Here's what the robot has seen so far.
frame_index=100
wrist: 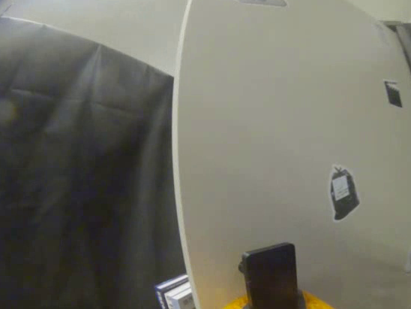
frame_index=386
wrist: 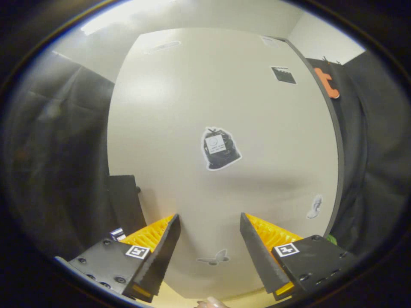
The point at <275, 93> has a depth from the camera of 16.3 centimeters.
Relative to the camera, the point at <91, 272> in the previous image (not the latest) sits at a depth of 74.1 centimeters.
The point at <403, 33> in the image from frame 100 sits 28.2 centimeters from the camera.
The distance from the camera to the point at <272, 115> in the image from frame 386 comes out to 15.9 centimeters.
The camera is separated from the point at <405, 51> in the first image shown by 28.2 centimeters.
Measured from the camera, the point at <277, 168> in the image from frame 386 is 15.2 centimeters away.
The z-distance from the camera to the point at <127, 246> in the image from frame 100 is 87.1 centimeters.
